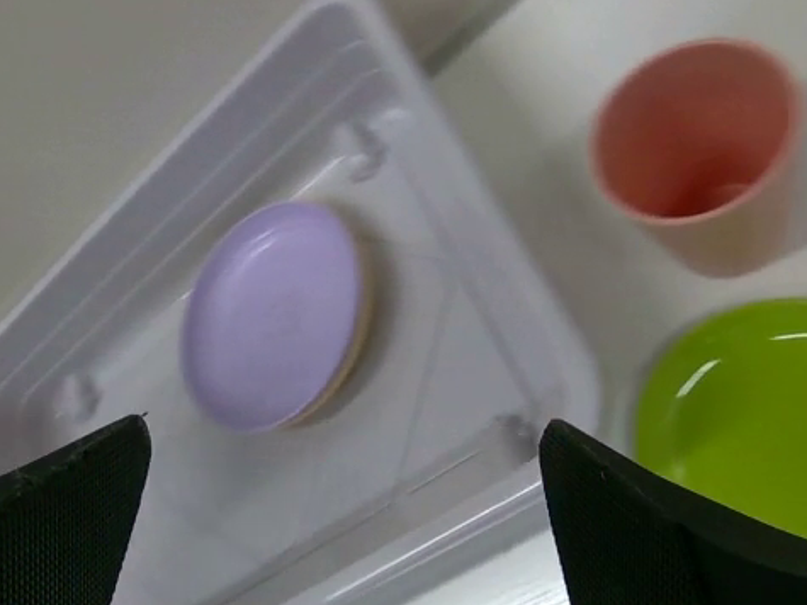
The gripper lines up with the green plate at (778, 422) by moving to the right.
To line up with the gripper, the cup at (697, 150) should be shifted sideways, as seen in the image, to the left.
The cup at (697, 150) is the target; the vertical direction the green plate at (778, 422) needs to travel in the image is up.
